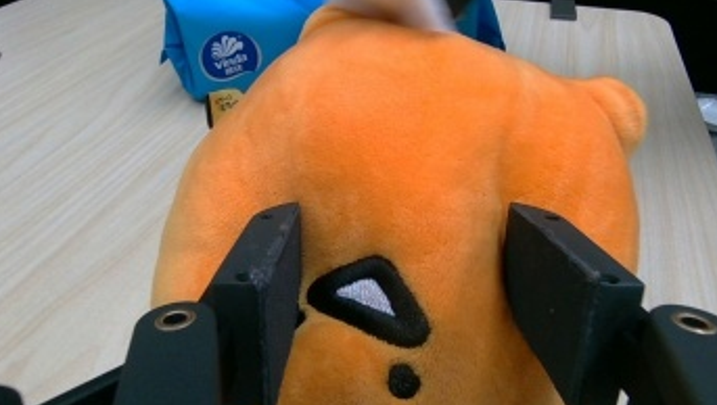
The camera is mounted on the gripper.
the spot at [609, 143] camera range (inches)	4.1
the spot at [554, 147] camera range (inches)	3.9
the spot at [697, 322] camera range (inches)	2.4
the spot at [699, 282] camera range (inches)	7.1
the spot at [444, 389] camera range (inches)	3.4
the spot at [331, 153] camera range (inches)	3.8
